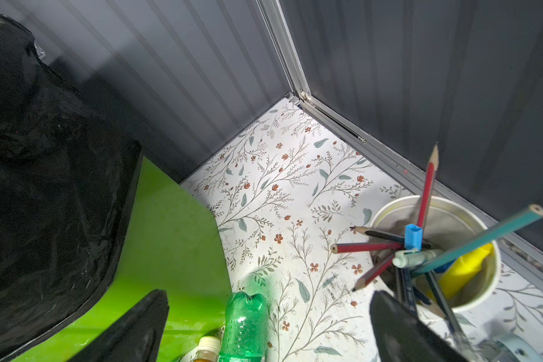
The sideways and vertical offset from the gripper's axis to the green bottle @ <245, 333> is 28 millimeters left and 200 millimeters down.
